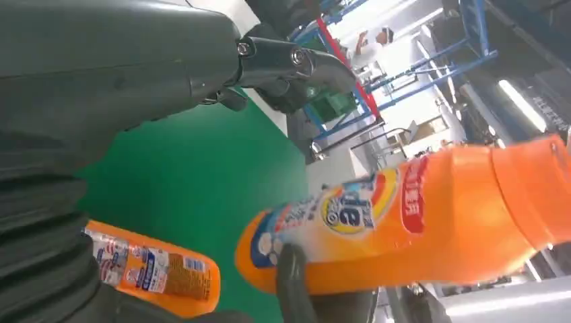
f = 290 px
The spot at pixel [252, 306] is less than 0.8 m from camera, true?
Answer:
yep
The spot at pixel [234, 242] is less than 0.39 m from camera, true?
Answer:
nope
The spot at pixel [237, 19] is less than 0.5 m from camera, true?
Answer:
nope
